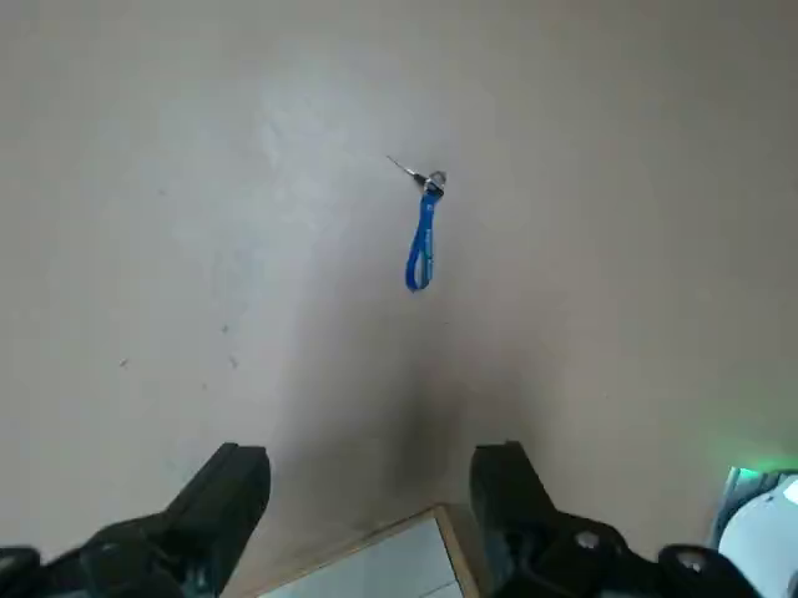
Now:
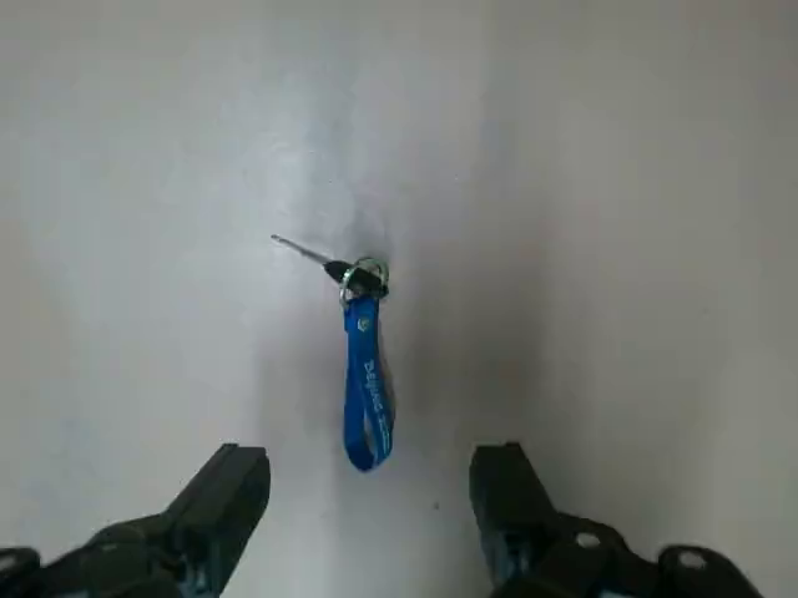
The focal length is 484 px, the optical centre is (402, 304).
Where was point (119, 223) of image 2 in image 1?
[311, 135]
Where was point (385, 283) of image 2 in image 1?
[442, 189]
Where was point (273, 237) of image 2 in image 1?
[385, 156]
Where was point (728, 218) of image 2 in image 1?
[622, 195]
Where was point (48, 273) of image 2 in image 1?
[267, 154]
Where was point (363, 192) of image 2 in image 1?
[440, 144]
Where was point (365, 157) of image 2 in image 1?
[445, 126]
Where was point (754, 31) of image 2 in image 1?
[646, 103]
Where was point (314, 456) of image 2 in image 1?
[387, 283]
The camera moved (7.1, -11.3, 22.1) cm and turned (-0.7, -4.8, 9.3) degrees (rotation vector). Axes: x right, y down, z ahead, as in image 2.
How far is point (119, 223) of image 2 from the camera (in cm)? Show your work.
Same point in image 1: (311, 135)
Lens distortion: small
Without the rotation = (311, 135) rotated by (0.7, 4.8, -9.3) degrees = (326, 144)
Parallax in x = 326 − 119 = 207 px
Pixels from centre = 326 − 402 = -76 px
Depth = (focal length × move right − pixels from centre × move ahead) / parallax = (484 × 7.1 − (-76) × 22.1) / 207 = (3436.4 − (-1679.6)) / 207 = 5116 / 207 = 24.7 cm
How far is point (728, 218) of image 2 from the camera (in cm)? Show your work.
Same point in image 1: (622, 195)
Lens distortion: small
Without the rotation = (622, 195) rotated by (0.7, 4.8, -9.3) degrees = (651, 145)
Parallax in x = 651 − 728 = -77 px
Pixels from centre = 651 − 402 = 249 px
Depth = (focal length × move right − pixels from centre × move ahead) / parallax = (484 × 7.1 − 249 × 22.1) / (-77) = (3436.4 − 5502.9) / (-77) = -2066.5 / (-77) = 26.8 cm
